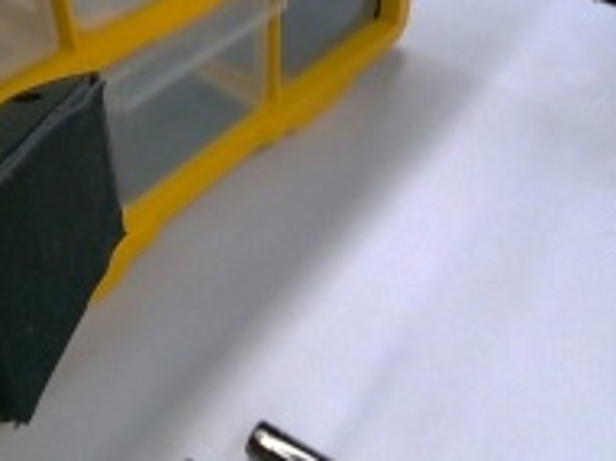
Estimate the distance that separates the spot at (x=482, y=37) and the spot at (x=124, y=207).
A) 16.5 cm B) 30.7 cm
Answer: B
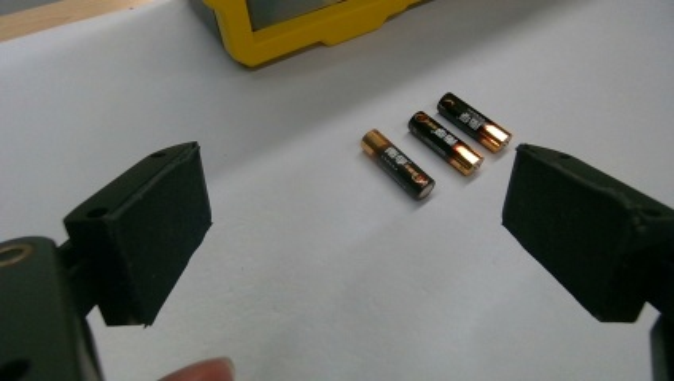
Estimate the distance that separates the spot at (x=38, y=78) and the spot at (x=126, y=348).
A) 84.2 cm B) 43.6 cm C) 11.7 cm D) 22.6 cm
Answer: D
